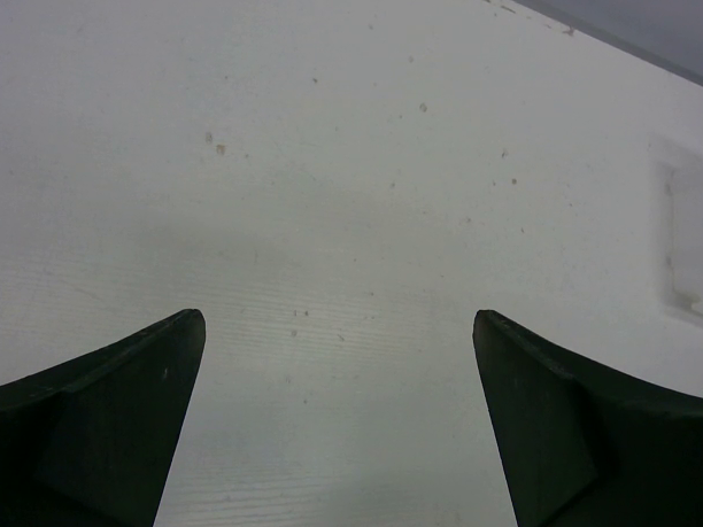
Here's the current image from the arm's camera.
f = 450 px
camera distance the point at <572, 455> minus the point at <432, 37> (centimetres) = -33.0
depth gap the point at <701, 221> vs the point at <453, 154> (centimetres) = 6.6
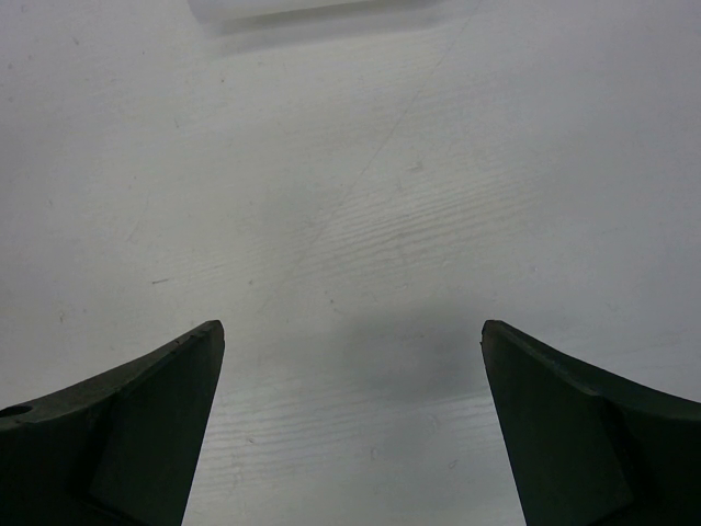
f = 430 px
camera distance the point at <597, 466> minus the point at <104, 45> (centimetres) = -16.2
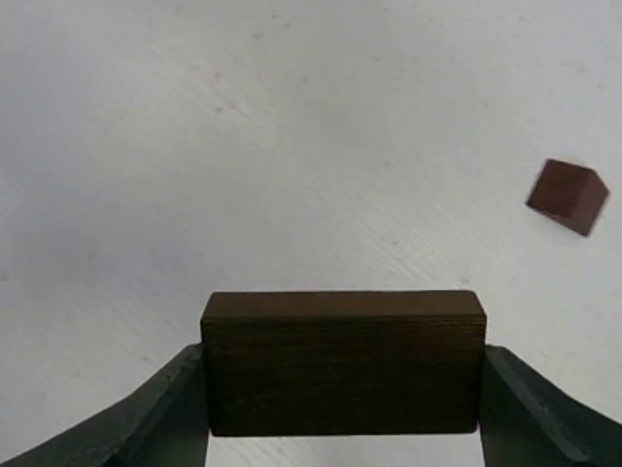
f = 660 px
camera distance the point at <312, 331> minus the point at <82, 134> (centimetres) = -21.7
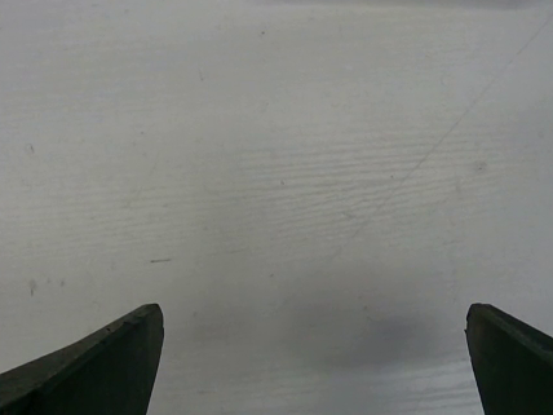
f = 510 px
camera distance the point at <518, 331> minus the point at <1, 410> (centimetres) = 3.4
